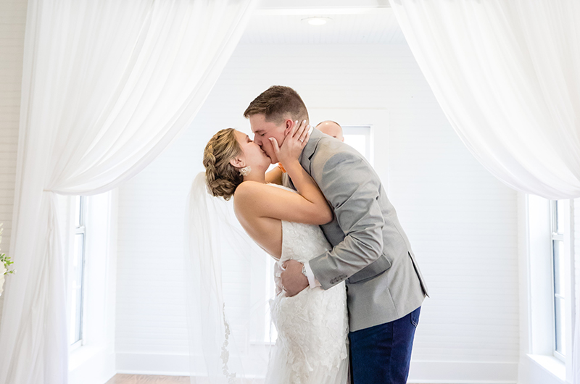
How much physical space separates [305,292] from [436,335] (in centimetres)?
253

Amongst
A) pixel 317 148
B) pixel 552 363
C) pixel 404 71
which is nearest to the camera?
pixel 317 148

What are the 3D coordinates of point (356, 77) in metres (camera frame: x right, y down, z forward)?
(0.57, -0.98, 3.98)

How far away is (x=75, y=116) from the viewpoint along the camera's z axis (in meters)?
2.58

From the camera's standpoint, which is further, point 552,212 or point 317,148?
point 552,212

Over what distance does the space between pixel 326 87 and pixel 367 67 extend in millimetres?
387

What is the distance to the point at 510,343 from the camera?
3.83m

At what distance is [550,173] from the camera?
2.45m

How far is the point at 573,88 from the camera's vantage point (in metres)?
2.43

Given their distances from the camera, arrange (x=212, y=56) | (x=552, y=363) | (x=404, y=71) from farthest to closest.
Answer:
(x=404, y=71) > (x=552, y=363) > (x=212, y=56)

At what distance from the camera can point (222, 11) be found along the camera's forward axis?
256 centimetres

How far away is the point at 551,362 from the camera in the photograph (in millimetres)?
3387

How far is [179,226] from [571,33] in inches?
122

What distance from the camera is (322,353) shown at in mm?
1731

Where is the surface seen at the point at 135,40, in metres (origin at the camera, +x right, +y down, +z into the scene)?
(-0.86, -0.84, 2.59)

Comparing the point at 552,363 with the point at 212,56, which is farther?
the point at 552,363

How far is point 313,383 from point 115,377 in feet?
8.92

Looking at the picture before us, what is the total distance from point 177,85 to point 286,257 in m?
1.29

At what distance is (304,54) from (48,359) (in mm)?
2925

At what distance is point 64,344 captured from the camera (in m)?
2.58

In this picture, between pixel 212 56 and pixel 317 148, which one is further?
pixel 212 56

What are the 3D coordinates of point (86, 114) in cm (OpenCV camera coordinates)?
(-112, -43, 256)

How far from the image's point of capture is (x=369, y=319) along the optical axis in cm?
176
